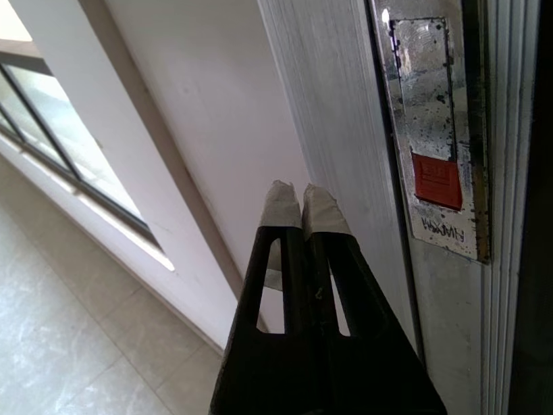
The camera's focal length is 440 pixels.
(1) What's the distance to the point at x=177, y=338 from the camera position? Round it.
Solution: Estimated at 1.9 m.
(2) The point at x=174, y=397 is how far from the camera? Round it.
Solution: About 1.7 m.
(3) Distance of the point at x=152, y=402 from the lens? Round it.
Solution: It's 1.7 m away.
